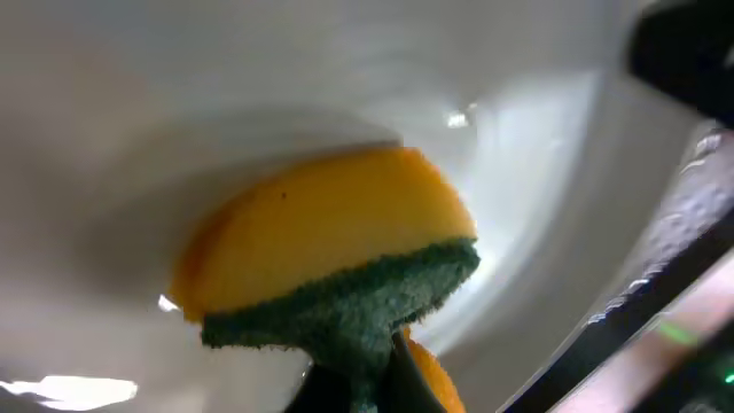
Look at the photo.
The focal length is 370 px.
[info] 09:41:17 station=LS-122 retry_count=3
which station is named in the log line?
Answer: the station in the log line is LS-122.
Please report the distance between the lens and point (334, 256).
Answer: About 7.6 cm
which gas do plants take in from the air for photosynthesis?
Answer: carbon dioxide
How far are point (107, 302) and point (360, 17) from each other?
Answer: About 7.8 cm
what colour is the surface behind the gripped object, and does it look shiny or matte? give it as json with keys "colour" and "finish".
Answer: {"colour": "white", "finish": "shiny"}
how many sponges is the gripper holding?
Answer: the gripper is holding one sponge.
The plate at pixel (229, 93) to the sponge at pixel (333, 252), how far?
Answer: About 3.7 cm
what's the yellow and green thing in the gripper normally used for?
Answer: scrubbing and cleaning
